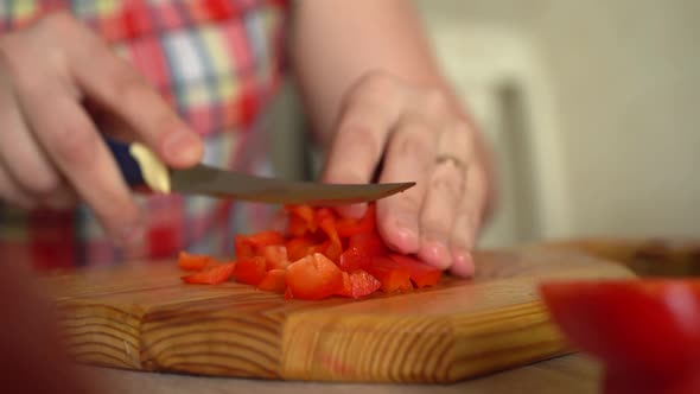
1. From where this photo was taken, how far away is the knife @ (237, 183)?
603 millimeters.
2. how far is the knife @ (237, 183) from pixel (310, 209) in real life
46 millimeters.
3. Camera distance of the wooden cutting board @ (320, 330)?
447 millimeters.
